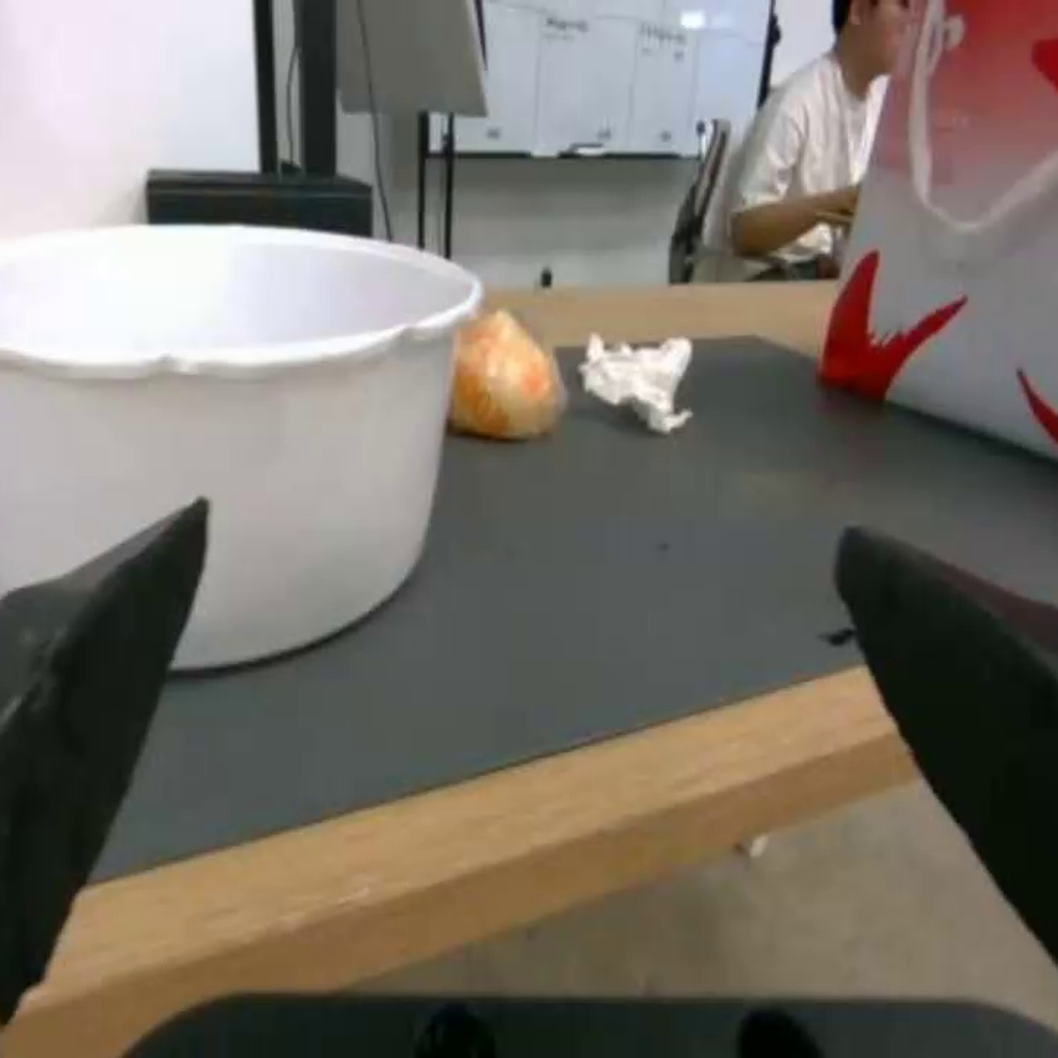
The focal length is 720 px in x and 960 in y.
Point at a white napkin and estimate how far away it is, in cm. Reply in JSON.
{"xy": [641, 379], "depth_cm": 48.0}
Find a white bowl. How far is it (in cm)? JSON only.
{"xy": [112, 376], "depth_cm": 19.1}
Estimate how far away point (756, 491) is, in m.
0.405
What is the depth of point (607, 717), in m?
0.247
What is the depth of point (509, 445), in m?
0.437
